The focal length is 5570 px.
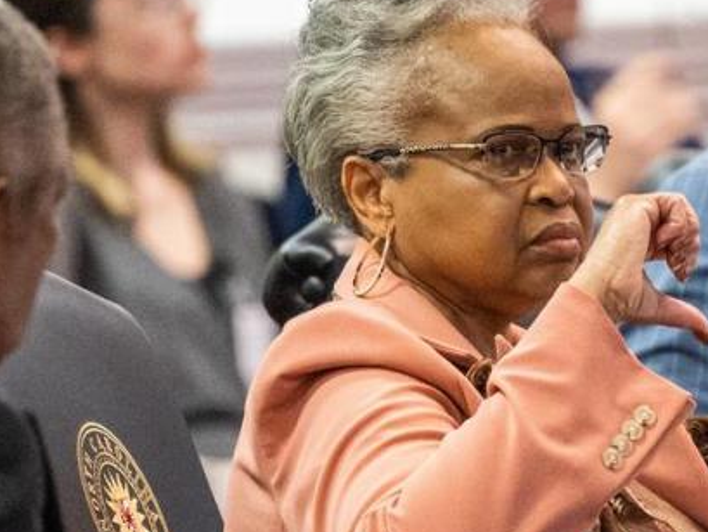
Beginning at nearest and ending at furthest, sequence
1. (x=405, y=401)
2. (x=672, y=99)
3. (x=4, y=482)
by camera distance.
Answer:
1. (x=4, y=482)
2. (x=405, y=401)
3. (x=672, y=99)

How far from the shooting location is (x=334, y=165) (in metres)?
4.91

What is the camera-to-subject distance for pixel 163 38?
10143 millimetres

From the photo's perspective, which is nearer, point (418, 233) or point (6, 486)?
point (6, 486)

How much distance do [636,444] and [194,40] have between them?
603 cm

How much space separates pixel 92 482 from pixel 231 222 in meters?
5.36

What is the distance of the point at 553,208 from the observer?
476 cm

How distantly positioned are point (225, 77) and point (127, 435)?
7051mm

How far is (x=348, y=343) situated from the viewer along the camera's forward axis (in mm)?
4494

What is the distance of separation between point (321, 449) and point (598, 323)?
0.78ft

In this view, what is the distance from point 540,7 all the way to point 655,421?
805 mm

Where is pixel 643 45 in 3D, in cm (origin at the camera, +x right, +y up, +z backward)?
(62, 47, -1195)

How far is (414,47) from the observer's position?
4814 millimetres

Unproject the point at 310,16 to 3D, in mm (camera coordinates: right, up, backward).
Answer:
(-39, 222, -4970)

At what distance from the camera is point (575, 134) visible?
4786 mm

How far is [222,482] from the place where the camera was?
28.3 feet

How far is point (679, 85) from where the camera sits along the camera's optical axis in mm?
10153

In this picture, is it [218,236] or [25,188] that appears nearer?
[25,188]

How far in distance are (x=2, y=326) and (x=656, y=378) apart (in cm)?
63

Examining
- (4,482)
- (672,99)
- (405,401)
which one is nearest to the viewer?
(4,482)

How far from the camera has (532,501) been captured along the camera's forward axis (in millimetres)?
4137

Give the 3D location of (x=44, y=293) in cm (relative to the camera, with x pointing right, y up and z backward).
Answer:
(-28, -2, -499)

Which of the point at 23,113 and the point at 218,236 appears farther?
the point at 218,236
